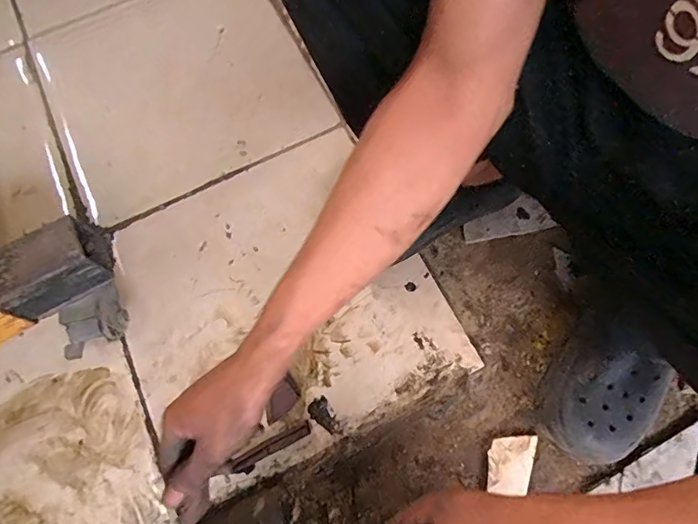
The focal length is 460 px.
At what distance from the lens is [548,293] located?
0.59m

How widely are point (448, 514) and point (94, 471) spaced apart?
1.484ft

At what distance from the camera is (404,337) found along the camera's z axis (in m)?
0.58

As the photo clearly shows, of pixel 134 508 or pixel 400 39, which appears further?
pixel 134 508

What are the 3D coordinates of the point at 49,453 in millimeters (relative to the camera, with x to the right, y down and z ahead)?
(-360, 231, 554)

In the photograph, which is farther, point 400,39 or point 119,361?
point 119,361

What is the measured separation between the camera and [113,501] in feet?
1.76

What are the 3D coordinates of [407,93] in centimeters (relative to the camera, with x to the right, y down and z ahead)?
(3.9, -11.2, 30.6)

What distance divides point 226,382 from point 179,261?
33.7 cm

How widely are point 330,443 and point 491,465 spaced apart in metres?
0.19

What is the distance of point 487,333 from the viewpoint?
1.909ft

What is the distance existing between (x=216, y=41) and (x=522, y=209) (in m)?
0.56

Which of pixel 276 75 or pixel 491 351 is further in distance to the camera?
pixel 276 75

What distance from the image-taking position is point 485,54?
0.29 meters

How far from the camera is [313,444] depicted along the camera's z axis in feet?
1.78

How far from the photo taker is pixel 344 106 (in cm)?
49.4

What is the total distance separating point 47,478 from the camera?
0.55 meters

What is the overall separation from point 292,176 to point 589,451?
0.49 meters

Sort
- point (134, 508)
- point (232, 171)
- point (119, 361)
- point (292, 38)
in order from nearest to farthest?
point (134, 508), point (119, 361), point (232, 171), point (292, 38)

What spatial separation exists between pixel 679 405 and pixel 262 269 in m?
0.54

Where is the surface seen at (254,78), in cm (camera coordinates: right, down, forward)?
(-15.3, -29.6, 74.4)

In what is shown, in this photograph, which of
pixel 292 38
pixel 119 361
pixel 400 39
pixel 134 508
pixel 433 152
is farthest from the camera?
pixel 292 38

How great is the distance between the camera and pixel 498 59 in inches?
11.49
